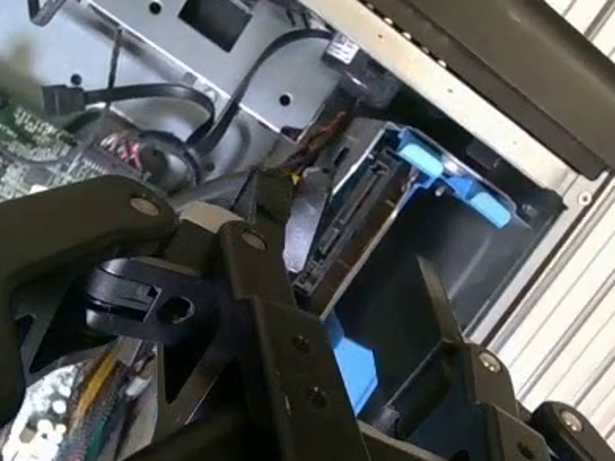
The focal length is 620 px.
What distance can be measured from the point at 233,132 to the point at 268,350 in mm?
278

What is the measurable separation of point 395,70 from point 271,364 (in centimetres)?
13.5

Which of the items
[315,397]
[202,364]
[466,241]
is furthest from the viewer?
[466,241]

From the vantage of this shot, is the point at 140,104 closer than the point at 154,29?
No

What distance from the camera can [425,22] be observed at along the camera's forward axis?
19.3cm

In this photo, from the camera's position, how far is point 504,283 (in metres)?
0.22

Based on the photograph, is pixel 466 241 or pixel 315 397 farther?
pixel 466 241

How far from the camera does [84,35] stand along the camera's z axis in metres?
0.33

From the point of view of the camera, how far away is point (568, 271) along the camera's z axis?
1.327 feet

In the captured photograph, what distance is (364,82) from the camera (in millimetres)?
221

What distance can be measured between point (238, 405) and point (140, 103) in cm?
28.0

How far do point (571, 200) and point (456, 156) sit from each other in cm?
4.2

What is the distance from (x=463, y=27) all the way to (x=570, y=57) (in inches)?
1.50

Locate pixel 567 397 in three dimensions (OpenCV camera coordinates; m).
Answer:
(0.181, 0.116, 0.424)

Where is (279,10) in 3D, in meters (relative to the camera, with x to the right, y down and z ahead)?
(-0.011, -0.085, 0.248)

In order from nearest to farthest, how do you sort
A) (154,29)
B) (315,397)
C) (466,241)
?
(315,397), (154,29), (466,241)

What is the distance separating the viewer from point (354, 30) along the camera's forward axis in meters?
0.19

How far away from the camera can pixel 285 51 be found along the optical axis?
25.6cm

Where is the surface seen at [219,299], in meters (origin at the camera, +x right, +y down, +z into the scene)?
(-0.015, 0.012, 0.103)

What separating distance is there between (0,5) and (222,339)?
11.61 inches

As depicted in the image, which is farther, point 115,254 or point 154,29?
point 154,29

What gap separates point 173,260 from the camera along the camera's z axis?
0.359ft

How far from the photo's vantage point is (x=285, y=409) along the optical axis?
7.5cm
